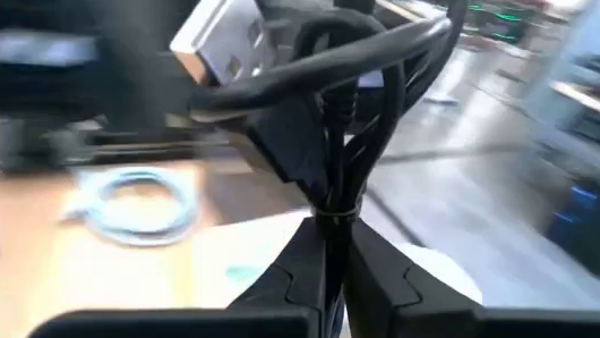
- closer to camera (pixel (443,137) vs pixel (495,112)): Pixel (443,137)
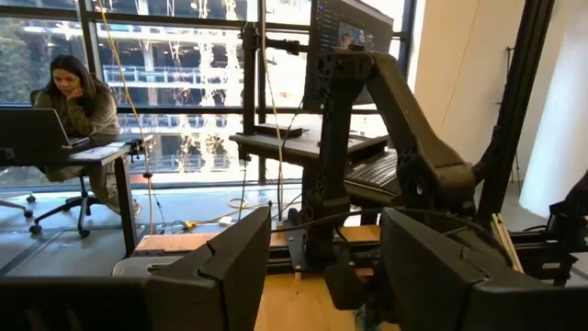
- closer to camera (pixel (22,143) vs pixel (277,253)): Pixel (277,253)
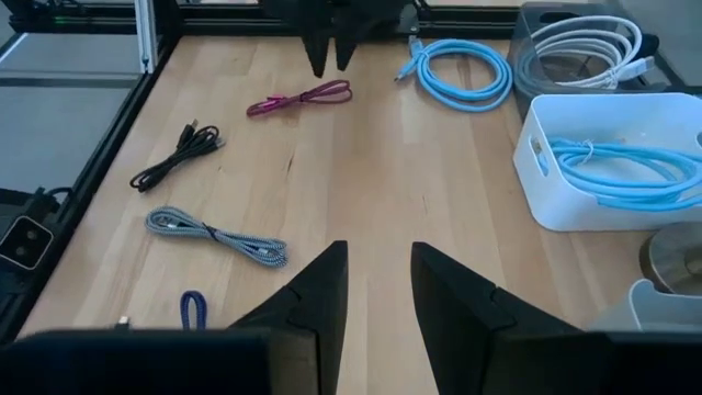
- closer to camera (pixel (218,300) vs pixel (408,121)): Pixel (218,300)
